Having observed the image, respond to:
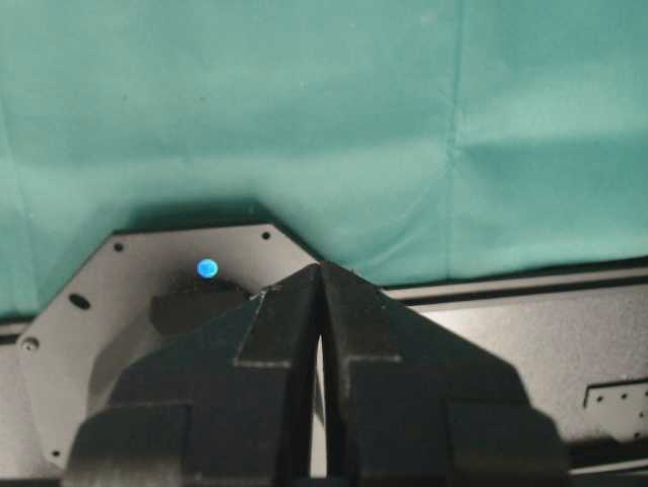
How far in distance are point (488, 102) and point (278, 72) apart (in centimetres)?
10.8

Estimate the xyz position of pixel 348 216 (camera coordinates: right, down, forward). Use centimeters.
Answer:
(1.3, -1.5, 35.6)

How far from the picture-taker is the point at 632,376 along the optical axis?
1.424ft

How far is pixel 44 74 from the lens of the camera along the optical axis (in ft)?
1.007

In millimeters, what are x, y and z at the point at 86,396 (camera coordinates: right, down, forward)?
(-128, 82, 355)

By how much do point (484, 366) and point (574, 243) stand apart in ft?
1.035

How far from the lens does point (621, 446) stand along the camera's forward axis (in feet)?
1.508

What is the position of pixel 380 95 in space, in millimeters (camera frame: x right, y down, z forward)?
(28, -74, 332)

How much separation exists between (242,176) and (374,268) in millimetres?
91

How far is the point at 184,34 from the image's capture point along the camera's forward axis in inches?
12.12

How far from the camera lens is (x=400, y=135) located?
0.342m

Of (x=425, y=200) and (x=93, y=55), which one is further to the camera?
(x=425, y=200)

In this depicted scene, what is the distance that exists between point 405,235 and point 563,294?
103 millimetres

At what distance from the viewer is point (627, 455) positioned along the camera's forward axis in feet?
1.509

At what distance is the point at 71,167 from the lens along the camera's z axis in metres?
0.326

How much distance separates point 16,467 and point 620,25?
413 mm

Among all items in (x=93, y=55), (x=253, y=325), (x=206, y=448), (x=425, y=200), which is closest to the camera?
(x=206, y=448)

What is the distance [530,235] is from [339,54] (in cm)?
15.0

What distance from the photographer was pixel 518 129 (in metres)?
0.349

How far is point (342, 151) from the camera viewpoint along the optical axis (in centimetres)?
34.1

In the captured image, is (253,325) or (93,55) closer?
(253,325)

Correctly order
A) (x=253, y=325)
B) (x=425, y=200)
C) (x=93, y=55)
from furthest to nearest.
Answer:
(x=425, y=200) > (x=93, y=55) > (x=253, y=325)

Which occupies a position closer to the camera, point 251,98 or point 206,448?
point 206,448
